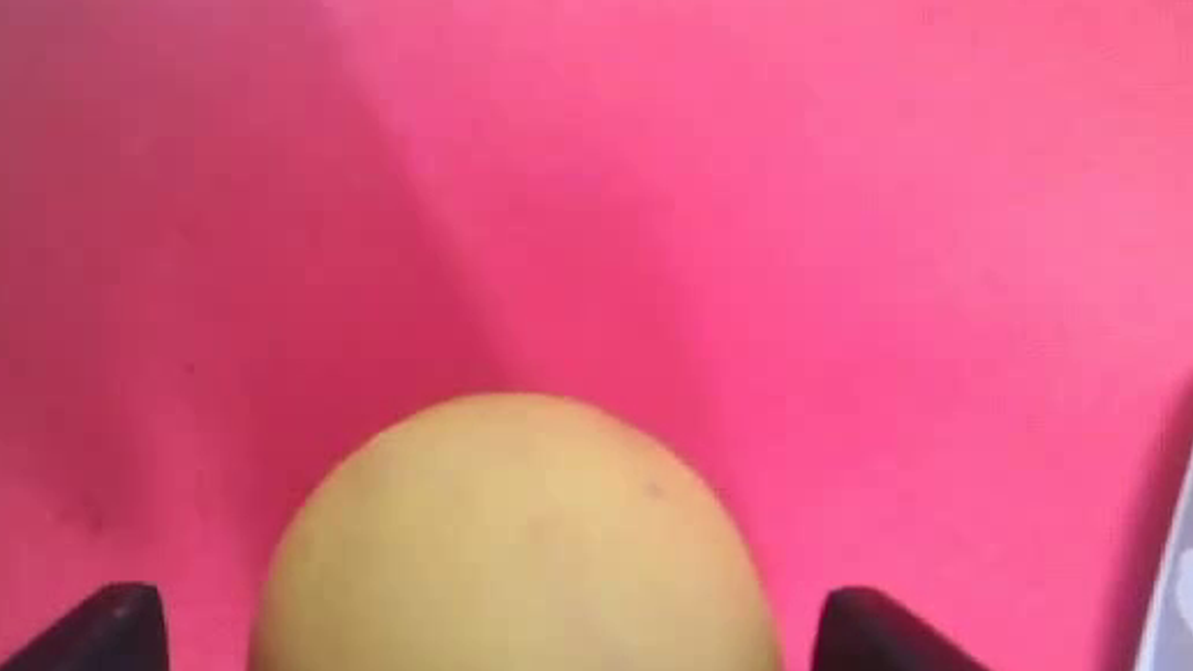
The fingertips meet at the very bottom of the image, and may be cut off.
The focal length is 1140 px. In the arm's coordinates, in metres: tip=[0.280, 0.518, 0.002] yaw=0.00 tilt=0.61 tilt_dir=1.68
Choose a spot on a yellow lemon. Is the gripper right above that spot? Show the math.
Yellow lemon: pixel (514, 653)
Where the gripper would land: (479, 652)
Error right in the image ≈ 0.004 m
Error up in the image ≈ 0.001 m
Image right, in the arm's axes = (cos(yaw), sin(yaw)) = (cos(0.00), sin(0.00)) = (1.000, 0.000)
Image up, in the arm's axes = (-sin(yaw), cos(yaw)) = (0.000, 1.000)
Move = error right × image right + error up × image up = 0.004 × (1.000, 0.000) + 0.001 × (0.000, 1.000) = (0.004, 0.001) m
New position = tip + move = (0.280, 0.518) + (0.004, 0.001) = (0.284, 0.519) m
Distance to move = √(0.004² + 0.001²) = 0.004 m
Lined up (within 0.02 m)? 0.004 < 0.02, so yes
